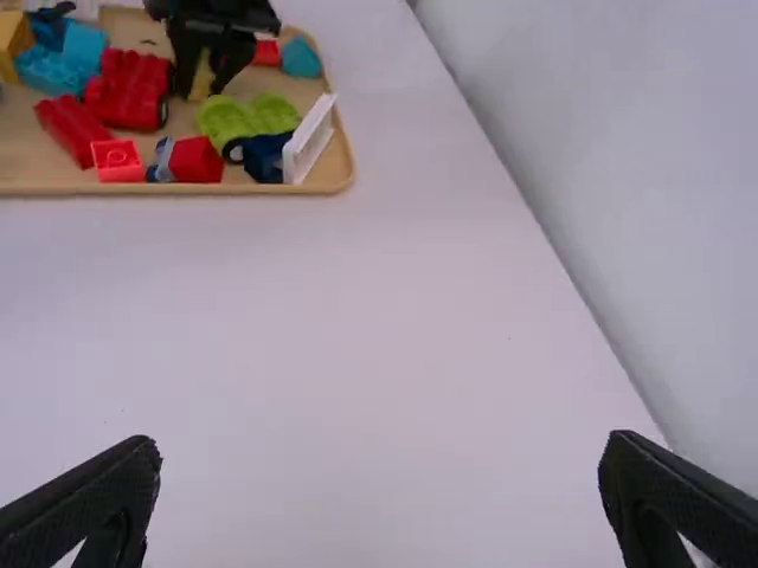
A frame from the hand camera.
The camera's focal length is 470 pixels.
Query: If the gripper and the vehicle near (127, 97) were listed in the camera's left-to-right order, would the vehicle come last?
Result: No.
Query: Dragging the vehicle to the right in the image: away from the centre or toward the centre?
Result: Toward the centre.
